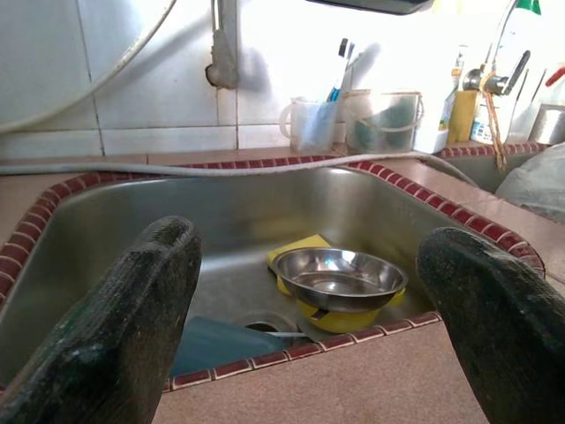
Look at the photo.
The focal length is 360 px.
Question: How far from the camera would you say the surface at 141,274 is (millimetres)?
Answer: 68 mm

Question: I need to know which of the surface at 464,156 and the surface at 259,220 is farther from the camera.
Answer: the surface at 464,156

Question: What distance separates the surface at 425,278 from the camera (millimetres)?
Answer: 98 mm

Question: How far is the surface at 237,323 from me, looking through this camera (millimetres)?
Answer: 437 mm

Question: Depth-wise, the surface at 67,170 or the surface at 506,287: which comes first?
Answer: the surface at 506,287

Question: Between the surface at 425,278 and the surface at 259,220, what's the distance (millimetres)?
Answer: 425 mm

